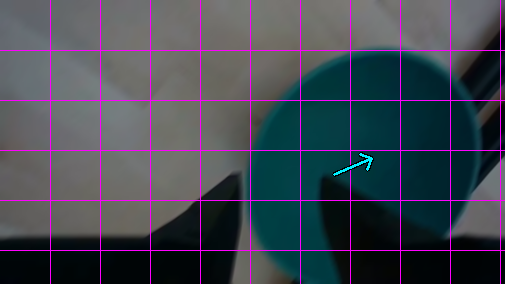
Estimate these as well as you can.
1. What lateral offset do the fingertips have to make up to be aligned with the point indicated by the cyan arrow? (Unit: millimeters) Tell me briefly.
84 millimeters to the right.
